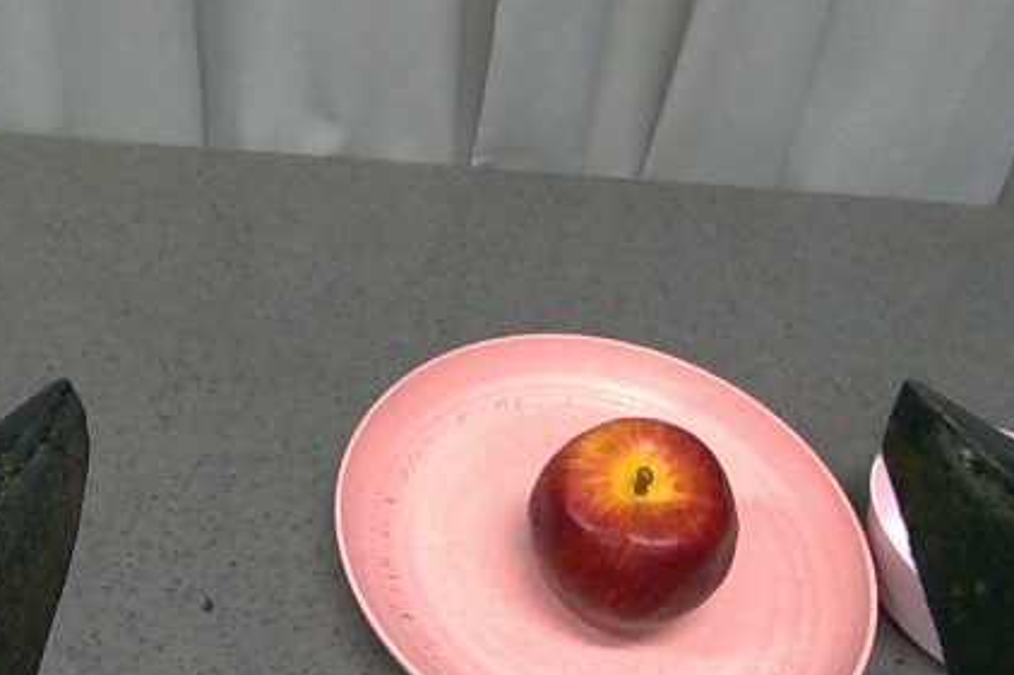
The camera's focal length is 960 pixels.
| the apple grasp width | 80 millimeters |
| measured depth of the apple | 359 millimeters |
